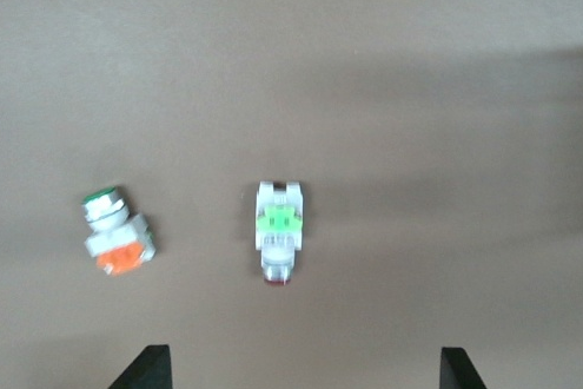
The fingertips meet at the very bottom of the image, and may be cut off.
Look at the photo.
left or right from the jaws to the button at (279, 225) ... left
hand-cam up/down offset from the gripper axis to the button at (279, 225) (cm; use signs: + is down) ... -2.5
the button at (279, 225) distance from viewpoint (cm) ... 36.5
